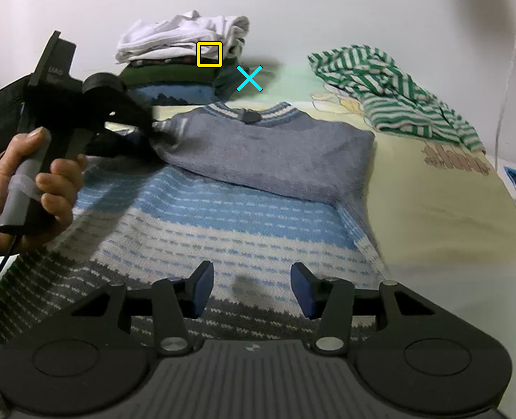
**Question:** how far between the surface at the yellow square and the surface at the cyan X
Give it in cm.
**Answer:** about 20.9 cm

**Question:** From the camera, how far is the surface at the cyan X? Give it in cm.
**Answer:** about 54.7 cm

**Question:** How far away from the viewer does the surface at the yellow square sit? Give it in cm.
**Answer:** about 35.3 cm

